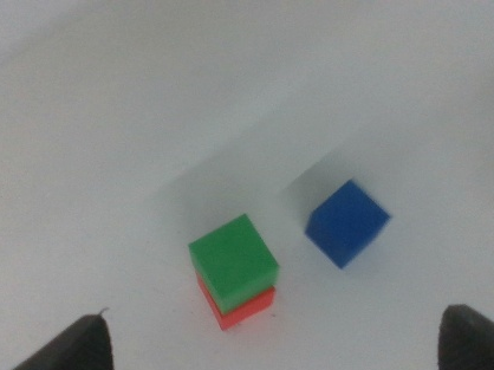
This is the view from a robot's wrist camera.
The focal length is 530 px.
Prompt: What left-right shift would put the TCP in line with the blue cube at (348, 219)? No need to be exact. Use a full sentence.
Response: The left-right offset of the blue cube at (348, 219) with respect to the end effector is 7 centimeters right.

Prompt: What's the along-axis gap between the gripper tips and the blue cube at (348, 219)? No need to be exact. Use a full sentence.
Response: The axial distance from the jaws to the blue cube at (348, 219) is 32 centimeters.

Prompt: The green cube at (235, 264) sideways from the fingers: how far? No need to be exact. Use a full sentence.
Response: The side offset from the fingertips to the green cube at (235, 264) works out to 2 centimeters left.

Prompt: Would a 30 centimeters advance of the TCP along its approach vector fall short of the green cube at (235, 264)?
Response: no

